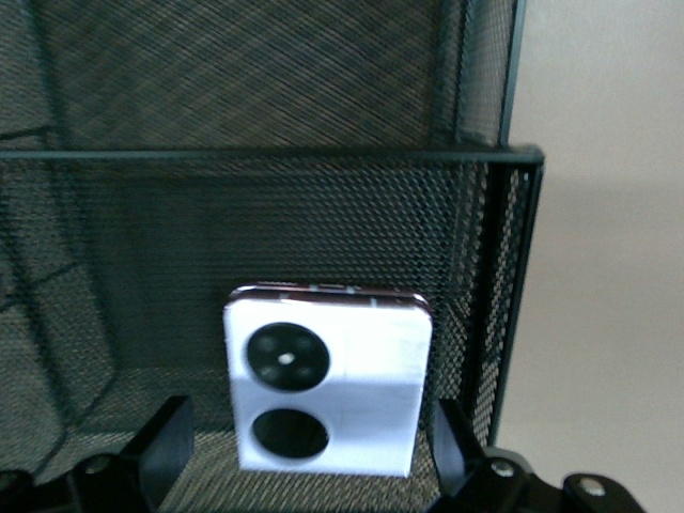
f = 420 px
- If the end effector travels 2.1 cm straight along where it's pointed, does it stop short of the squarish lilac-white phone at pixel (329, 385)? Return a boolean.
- False
